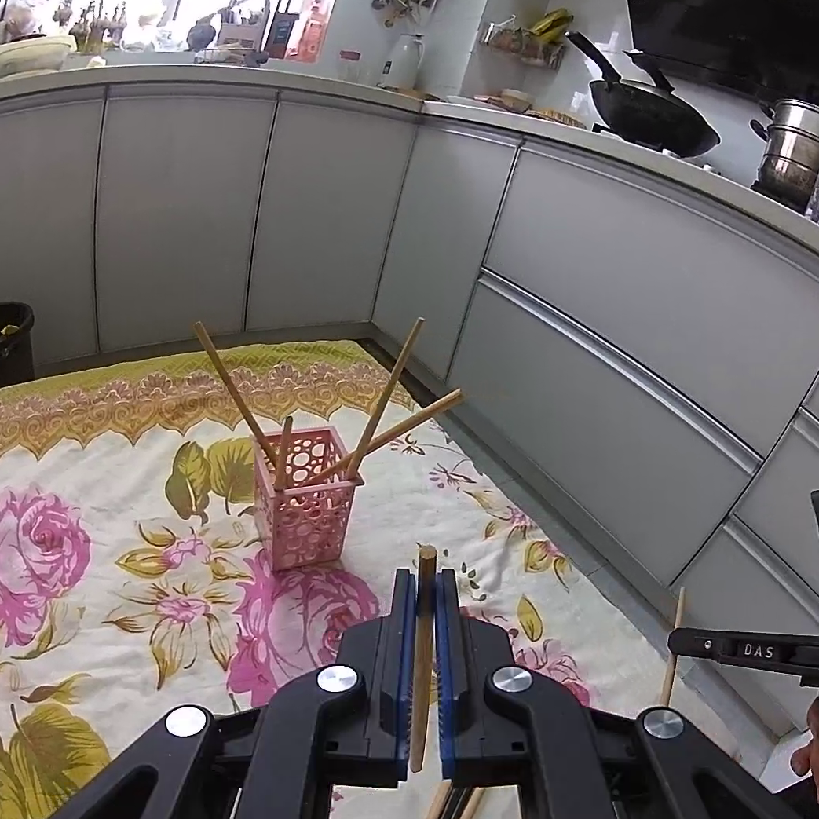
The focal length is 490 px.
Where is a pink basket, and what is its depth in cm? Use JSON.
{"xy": [300, 521], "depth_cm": 38.5}
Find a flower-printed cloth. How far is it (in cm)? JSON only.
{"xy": [116, 589], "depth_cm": 34.2}
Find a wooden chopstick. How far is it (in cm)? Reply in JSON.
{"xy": [374, 418], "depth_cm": 35.8}
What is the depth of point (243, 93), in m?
0.79
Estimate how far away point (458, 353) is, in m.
1.19
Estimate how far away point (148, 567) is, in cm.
37.0
